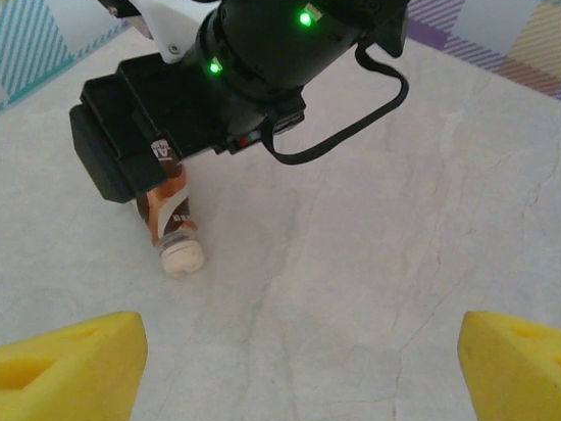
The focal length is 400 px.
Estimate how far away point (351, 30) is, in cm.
15.4
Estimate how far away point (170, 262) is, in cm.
31.6
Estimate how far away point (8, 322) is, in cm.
30.3
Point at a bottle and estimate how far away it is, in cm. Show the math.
Location: (163, 206)
Edges: (140, 214), (188, 204)
Span in pixels = √((188 - 140)² + (214 - 204)²) = 49 px
Physical span ≈ 4.0 cm
Depth = focal length · physical span / span in pixels = 400 · 4.0 / 49 = 32.7 cm
